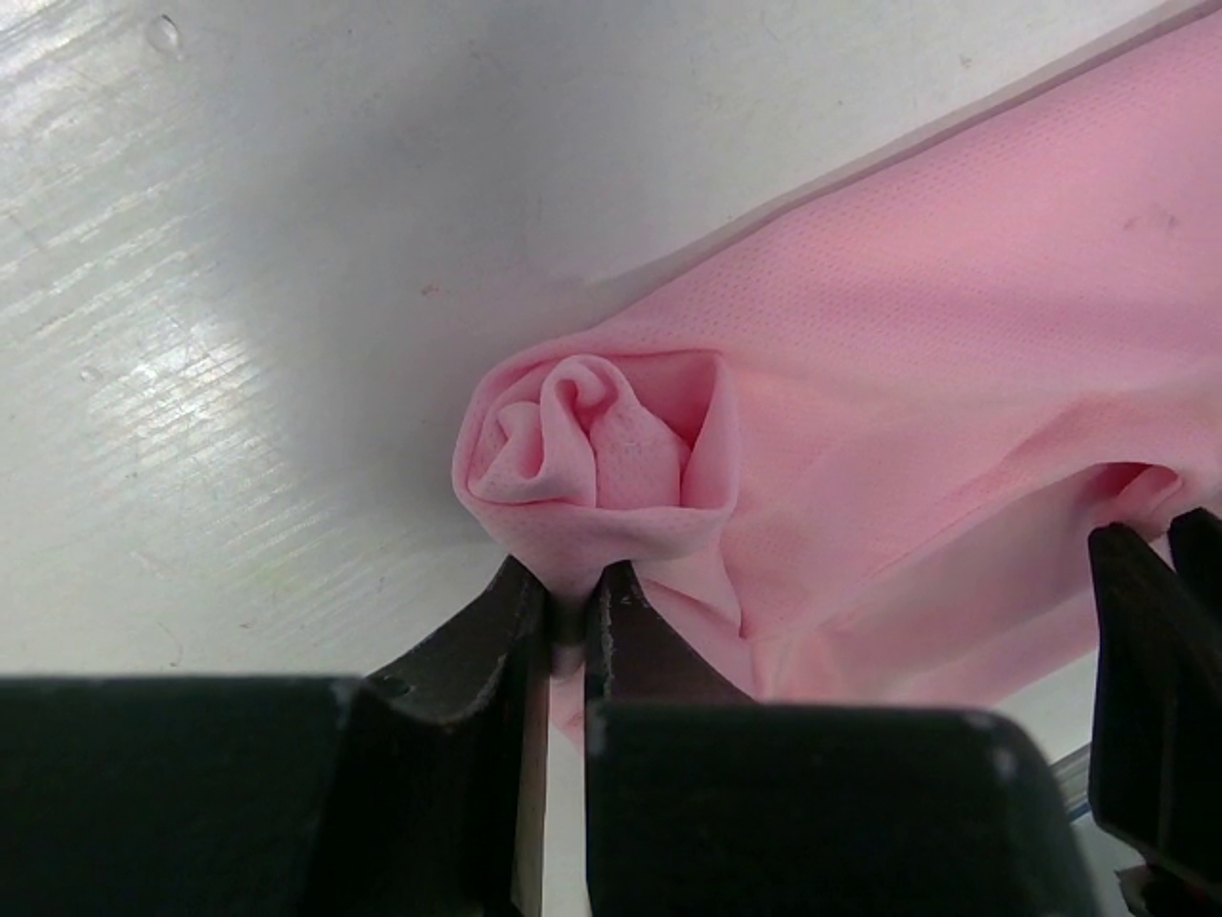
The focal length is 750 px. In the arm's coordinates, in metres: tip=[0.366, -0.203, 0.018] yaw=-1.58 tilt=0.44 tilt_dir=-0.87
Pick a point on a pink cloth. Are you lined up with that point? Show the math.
Pink cloth: at (854, 440)
Going straight down, the gripper lands at: (567, 529)
Error right in the image ≈ 0.065 m
Error up in the image ≈ 0.011 m
Image right, in the arm's axes = (cos(yaw), sin(yaw)) = (cos(-1.58), sin(-1.58)) = (-0.009, -1.000)
Image up, in the arm's axes = (-sin(yaw), cos(yaw)) = (1.000, -0.009)
Move = error right * image right + error up * image up = 0.065 * (-0.009, -1.000) + 0.011 * (1.000, -0.009) = (0.010, -0.065) m
New position = tip + move = (0.366, -0.203) + (0.010, -0.065) = (0.376, -0.268) m
Length of the move = sqrt(0.010^2 + (-0.065)^2) = 0.066 m
Lined up (within 0.02 m)? 0.066 >= 0.02, so no
